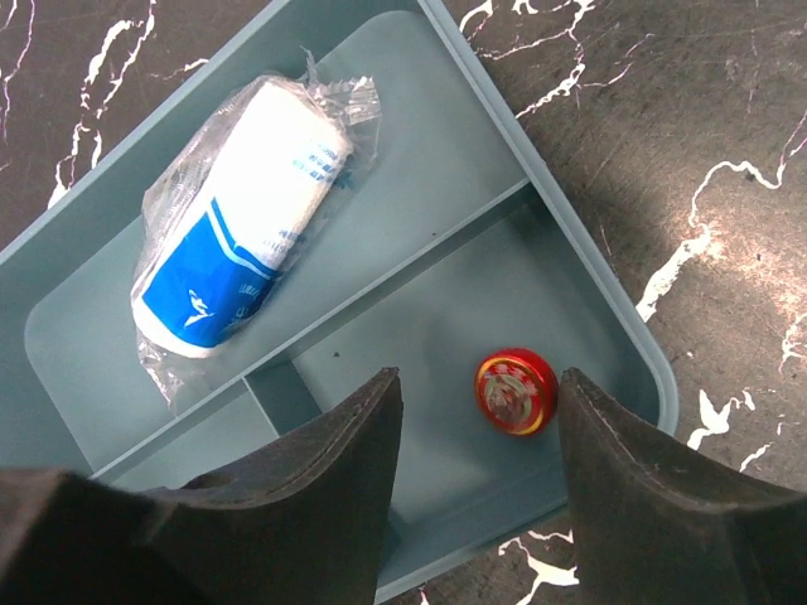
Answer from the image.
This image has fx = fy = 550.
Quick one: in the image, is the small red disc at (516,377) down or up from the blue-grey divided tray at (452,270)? Down.
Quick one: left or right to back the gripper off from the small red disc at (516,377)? Left.
